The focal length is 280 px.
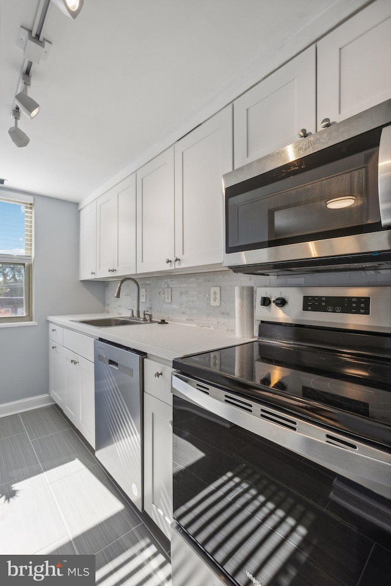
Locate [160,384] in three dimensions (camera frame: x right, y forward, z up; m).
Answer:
(-0.16, 1.29, -0.43)

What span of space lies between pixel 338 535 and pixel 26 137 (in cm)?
213

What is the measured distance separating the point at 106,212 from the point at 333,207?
220 centimetres

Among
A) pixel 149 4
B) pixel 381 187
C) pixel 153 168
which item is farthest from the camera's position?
pixel 153 168

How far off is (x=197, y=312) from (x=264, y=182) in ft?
3.79

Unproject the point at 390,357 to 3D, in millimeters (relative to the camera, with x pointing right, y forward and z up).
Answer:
(711, 1005, -235)

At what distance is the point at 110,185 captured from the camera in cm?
255

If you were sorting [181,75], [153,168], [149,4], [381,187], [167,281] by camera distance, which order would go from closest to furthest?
1. [381,187]
2. [149,4]
3. [181,75]
4. [153,168]
5. [167,281]

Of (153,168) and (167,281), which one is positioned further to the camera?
(167,281)

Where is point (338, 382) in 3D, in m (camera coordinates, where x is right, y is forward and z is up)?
(0.43, 0.83, -0.27)

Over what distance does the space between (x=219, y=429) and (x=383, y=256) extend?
789 millimetres

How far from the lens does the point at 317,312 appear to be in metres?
1.22

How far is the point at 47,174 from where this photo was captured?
8.16 ft

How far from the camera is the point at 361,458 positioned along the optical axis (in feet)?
1.86

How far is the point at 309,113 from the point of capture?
110 centimetres

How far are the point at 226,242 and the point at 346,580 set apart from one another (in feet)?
3.75

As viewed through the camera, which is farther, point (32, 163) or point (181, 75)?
point (32, 163)

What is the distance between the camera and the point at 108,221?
8.55ft

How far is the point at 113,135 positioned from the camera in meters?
1.89

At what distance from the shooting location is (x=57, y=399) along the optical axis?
275 centimetres

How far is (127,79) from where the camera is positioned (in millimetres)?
1411

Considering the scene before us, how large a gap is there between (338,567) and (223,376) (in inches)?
19.9

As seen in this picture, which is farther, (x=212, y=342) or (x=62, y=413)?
(x=62, y=413)
